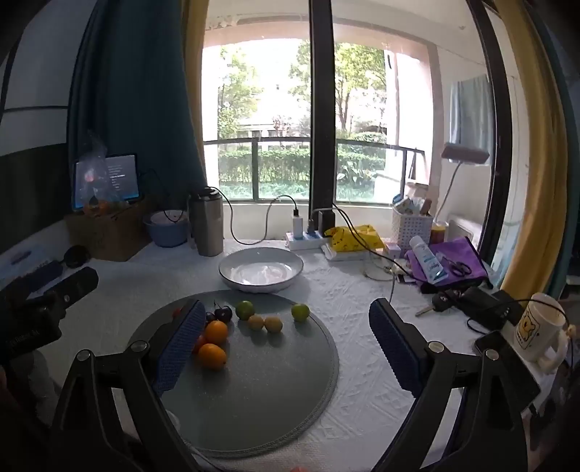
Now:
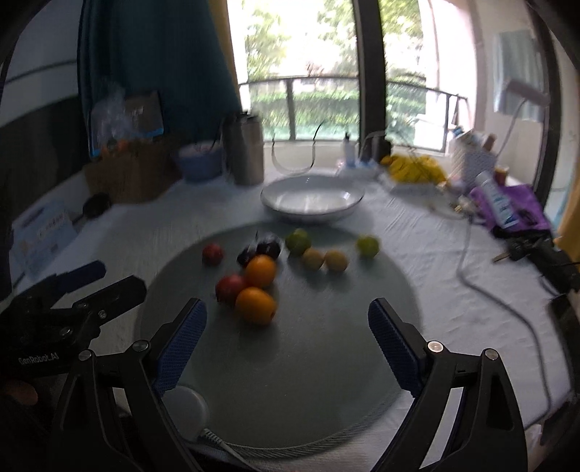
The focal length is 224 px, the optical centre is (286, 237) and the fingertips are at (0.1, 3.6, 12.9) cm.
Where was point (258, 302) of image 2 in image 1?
[214, 353]
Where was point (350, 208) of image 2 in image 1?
[289, 280]
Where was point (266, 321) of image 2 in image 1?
[220, 367]
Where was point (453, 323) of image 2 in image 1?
[368, 368]
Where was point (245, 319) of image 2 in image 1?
[205, 366]
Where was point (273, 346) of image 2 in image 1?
[224, 384]
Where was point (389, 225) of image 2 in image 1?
[324, 292]
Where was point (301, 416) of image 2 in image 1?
[246, 429]
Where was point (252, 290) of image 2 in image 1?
[210, 345]
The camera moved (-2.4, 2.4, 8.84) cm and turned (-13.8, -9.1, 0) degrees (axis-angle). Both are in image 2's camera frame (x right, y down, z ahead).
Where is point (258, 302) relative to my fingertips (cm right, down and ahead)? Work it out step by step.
Same point in image 1: (214, 353)
Lens distortion: too large to triangulate
Estimated depth ~ 19.0 cm
Right of the camera ~ -2.5 cm
Down from the camera ~ 5.7 cm
Offset = (right, down, depth) - fingertips = (-2.5, 5.7, 19.0) - (0.1, 3.6, 12.9) = (-2.6, 2.1, 6.1) cm
Between the fingers? no
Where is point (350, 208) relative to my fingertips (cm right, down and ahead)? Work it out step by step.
Same point in image 1: (289, 280)
Lens distortion: too large to triangulate
Estimated depth ~ 32.4 cm
Right of the camera ~ 9.5 cm
Down from the camera ~ -4.4 cm
Offset = (right, down, depth) - fingertips = (9.5, -4.4, 32.4) - (0.1, 3.6, 12.9) = (9.4, -8.0, 19.5) cm
Between the fingers? no
